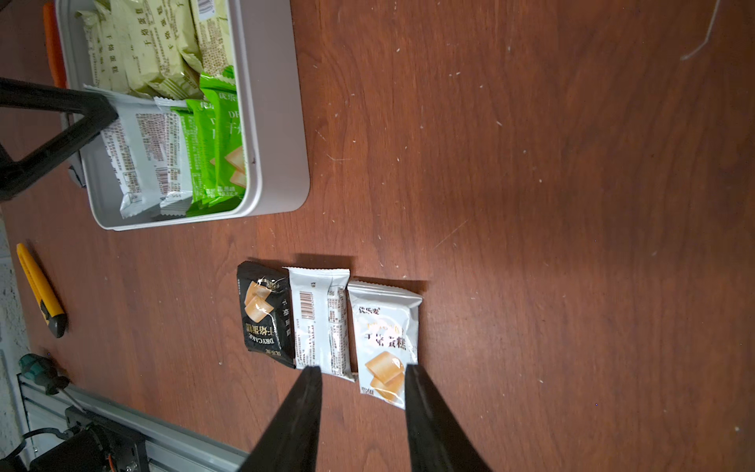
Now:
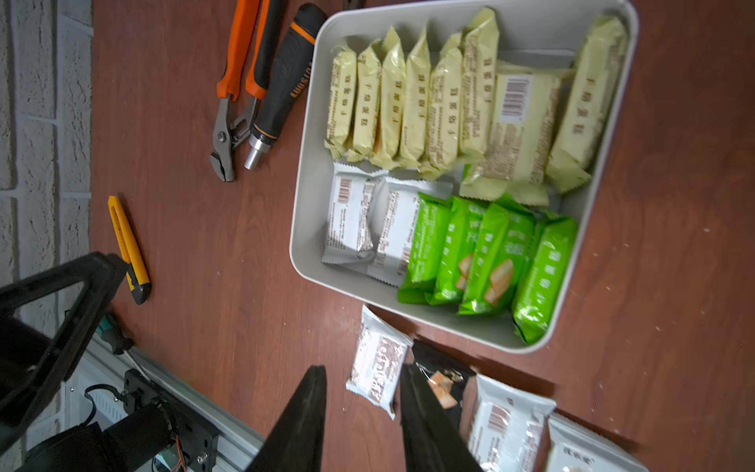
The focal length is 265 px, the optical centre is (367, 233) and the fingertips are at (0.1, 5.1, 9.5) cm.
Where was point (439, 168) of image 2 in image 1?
[174, 82]
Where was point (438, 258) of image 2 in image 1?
[205, 165]
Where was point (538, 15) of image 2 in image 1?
out of view
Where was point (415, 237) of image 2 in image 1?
[187, 152]
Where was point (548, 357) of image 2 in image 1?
[337, 230]
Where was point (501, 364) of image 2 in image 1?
[309, 254]
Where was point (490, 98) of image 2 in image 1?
[181, 1]
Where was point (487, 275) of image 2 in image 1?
[221, 159]
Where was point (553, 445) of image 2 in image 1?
[352, 311]
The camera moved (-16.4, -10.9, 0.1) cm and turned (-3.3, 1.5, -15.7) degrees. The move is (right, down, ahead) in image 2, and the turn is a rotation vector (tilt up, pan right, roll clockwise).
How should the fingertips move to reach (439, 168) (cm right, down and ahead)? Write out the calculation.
Match in image 1: (174, 82)
Lens distortion: small
Without the rotation = (174, 82) rotated by (3.3, -1.5, 15.7) degrees = (208, 7)
Shift in x = 208 - 439 = -231 px
Pixels from centre = 208 - 367 = -159 px
Depth = (focal length * move right - pixels from centre * move ahead) / shift = (265 * (-16.4) - (-159) * 0.1) / (-231) = (-4346 - (-15.9)) / (-231) = -4330.1 / (-231) = 18.7 cm
Right of the camera ≈ 5.1 cm
Down from the camera ≈ -4.3 cm
From the fingertips = (right, down, depth) - fingertips = (5.1, -4.3, 18.7) - (0.1, 5.1, 9.5) = (5.0, -9.4, 9.2) cm
Is that point where the fingertips would close? no
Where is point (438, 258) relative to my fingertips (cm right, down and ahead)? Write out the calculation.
Match in image 1: (205, 165)
Lens distortion: small
Without the rotation = (205, 165) rotated by (3.3, -1.5, 15.7) degrees = (219, 103)
Shift in x = 219 - 438 = -219 px
Pixels from centre = 219 - 367 = -148 px
Depth = (focal length * move right - pixels from centre * move ahead) / shift = (265 * (-16.4) - (-148) * 0.1) / (-219) = (-4346 - (-14.8)) / (-219) = -4331.2 / (-219) = 19.8 cm
Right of the camera ≈ 5.3 cm
Down from the camera ≈ 1.7 cm
From the fingertips = (right, down, depth) - fingertips = (5.3, 1.7, 19.8) - (0.1, 5.1, 9.5) = (5.2, -3.4, 10.3) cm
Is that point where the fingertips would close? no
